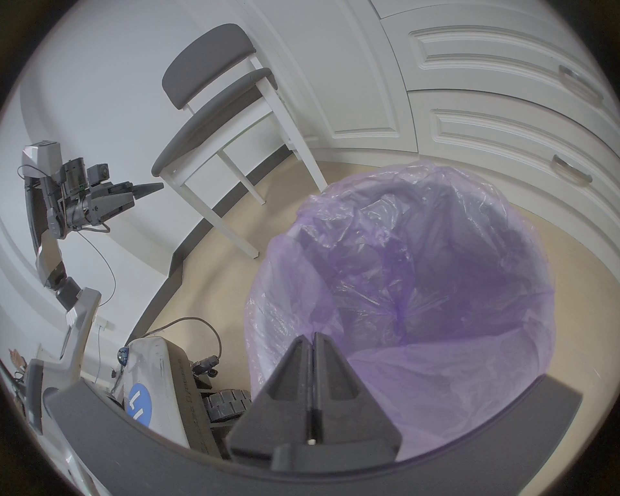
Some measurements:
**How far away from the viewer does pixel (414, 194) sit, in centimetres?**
It's roughly 13.3 cm from the lens.

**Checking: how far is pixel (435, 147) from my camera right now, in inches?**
13.3 in.

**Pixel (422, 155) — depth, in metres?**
It's 0.392 m away.

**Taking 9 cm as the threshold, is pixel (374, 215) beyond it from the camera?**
Yes

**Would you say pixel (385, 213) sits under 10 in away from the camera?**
Yes

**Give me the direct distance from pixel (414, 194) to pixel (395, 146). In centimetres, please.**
approx 44.0 cm

